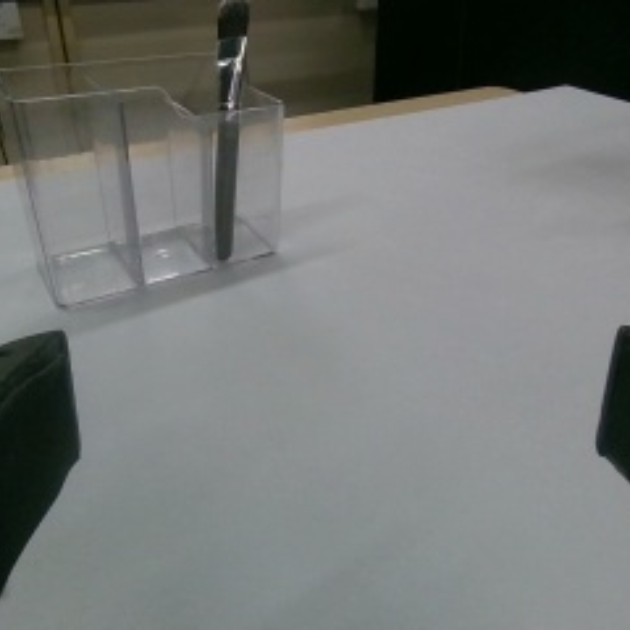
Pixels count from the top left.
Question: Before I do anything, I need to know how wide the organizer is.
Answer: 125 millimeters.

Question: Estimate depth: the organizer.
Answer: 242 millimeters.

